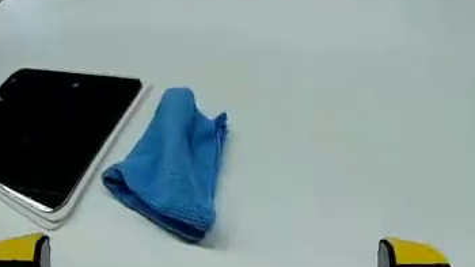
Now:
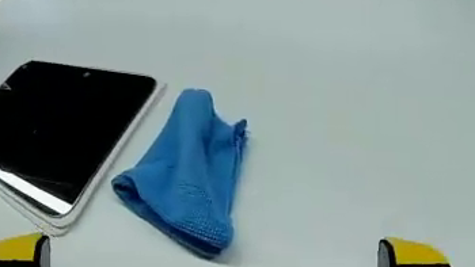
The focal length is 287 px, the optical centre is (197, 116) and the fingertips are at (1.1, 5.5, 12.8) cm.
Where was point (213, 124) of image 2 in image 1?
[195, 118]
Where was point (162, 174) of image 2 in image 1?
[148, 165]
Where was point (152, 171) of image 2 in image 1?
[139, 163]
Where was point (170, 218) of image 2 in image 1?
[155, 204]
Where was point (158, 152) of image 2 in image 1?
[144, 146]
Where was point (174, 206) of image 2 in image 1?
[159, 192]
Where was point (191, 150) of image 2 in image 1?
[175, 143]
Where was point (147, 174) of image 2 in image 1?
[134, 166]
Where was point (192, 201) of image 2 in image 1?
[176, 187]
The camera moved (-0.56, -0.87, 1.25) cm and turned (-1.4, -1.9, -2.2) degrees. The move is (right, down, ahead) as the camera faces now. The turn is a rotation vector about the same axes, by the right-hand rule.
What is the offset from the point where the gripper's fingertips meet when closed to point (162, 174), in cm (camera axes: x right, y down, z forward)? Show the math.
Match in image 1: (148, 165)
Lens distortion: small
With the camera's turn undone = (148, 165) rotated by (1.4, 1.9, 2.2) degrees = (156, 156)
Disparity in y = 156 - 174 = -18 px
Pixels from centre = 156 - 116 = 40 px
Depth = (focal length * move down - pixels from centre * move ahead) / disparity = (287 * (-0.87) - 40 * 1.25) / (-18) = (-249.69 - 50) / (-18) = -299.69 / (-18) = 16.6 cm
Right of the camera = (x - centre x) * depth / focal length = (162 - 197) * 16.6 / 287 = -2.0 cm
Down from the camera = (y - centre y) * depth / focal length = (174 - 116) * 16.6 / 287 = 3.4 cm
From the fingertips = (right, down, depth) - fingertips = (-2.0, 3.4, 16.6) - (1.1, 5.5, 12.8) = (-3.1, -2.1, 3.8) cm
If I closed now, would that point be between the fingertips? no
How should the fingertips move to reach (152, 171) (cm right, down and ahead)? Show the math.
Match in image 1: (139, 163)
Lens distortion: small
With the camera's turn undone = (139, 163) rotated by (1.4, 1.9, 2.2) degrees = (147, 154)
Disparity in y = 154 - 171 = -17 px
Pixels from centre = 154 - 116 = 38 px
Depth = (focal length * move down - pixels from centre * move ahead) / disparity = (287 * (-0.87) - 38 * 1.25) / (-17) = (-249.69 - 47.5) / (-17) = -297.19 / (-17) = 17.5 cm
Right of the camera: about -2.8 cm
Down from the camera: about 3.5 cm
From the fingertips = (right, down, depth) - fingertips = (-2.8, 3.5, 17.5) - (1.1, 5.5, 12.8) = (-3.9, -2.0, 4.7) cm
If I closed now, would that point be between the fingertips? no
